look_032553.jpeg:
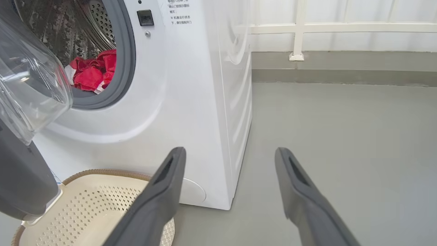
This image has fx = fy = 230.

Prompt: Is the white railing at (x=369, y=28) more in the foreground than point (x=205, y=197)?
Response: no

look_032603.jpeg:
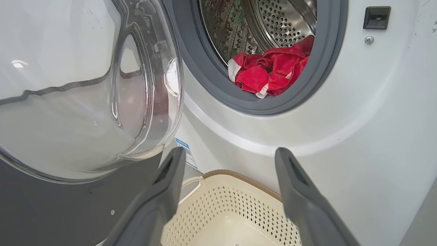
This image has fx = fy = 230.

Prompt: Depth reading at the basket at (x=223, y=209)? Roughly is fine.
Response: Somewhere near 60 cm.

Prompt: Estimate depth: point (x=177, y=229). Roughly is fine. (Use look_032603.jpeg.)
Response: I'd say 52 cm.

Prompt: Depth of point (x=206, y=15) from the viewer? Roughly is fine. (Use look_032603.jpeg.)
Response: Roughly 52 cm.

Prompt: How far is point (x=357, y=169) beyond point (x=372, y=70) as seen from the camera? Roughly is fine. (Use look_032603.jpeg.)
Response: 6 cm more distance.

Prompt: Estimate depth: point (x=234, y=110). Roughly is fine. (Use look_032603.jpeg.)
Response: Its depth is about 47 cm.

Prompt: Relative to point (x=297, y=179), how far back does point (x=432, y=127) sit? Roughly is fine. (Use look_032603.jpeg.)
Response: That's about 14 cm.

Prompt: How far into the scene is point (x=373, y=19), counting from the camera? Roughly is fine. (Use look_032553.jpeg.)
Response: I'd say 111 cm.

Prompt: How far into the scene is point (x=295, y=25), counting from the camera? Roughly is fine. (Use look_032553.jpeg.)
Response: 118 cm from the camera.

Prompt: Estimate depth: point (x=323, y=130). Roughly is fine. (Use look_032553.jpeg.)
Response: I'd say 84 cm.

